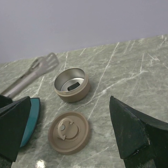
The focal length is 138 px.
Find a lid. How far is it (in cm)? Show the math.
Location: (68, 132)
Opposite edges: (69, 112), (69, 154)
Size in the image = 154 − 112 = 42 px
Real size ≈ 11.2 cm
Depth = focal length × real size / size in the image = 138 × 11.2 / 42 = 36.8 cm
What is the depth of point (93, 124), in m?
0.37
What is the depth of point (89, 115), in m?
0.39
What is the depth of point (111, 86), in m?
0.44
